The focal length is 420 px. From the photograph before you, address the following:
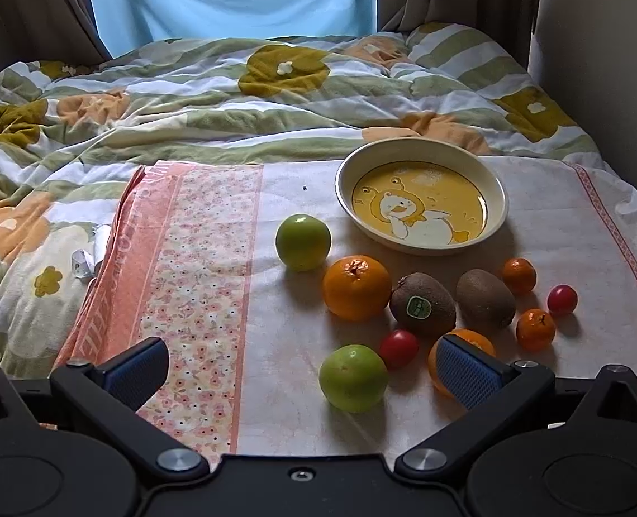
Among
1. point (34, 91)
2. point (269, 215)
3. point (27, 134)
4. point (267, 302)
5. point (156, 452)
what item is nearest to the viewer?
point (156, 452)

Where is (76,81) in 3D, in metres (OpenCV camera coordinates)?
(-0.821, -0.602, 1.155)

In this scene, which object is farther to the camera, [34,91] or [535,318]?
[34,91]

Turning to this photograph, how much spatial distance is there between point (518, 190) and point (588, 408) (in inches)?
19.31

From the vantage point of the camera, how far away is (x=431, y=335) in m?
0.351

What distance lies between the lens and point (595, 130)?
1.059m

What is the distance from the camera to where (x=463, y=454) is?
0.064 m

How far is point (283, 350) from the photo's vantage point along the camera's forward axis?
1.194ft

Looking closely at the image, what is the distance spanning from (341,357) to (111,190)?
756 millimetres

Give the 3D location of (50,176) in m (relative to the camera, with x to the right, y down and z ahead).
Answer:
(-0.676, -0.205, 0.883)

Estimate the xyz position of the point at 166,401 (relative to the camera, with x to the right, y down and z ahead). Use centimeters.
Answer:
(-13.1, 12.6, 33.1)

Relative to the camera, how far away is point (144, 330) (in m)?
0.381

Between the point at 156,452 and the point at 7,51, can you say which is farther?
the point at 7,51

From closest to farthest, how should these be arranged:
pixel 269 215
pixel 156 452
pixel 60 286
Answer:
pixel 156 452, pixel 269 215, pixel 60 286

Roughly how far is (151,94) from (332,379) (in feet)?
3.460

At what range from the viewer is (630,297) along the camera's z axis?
376 millimetres

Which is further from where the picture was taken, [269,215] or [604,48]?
[604,48]

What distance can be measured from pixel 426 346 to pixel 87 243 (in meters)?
0.663

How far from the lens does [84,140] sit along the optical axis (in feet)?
3.196

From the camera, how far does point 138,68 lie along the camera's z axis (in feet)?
4.029

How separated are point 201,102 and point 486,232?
0.877m

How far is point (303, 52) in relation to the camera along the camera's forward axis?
1.077 m

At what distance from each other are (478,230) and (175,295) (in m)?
0.335
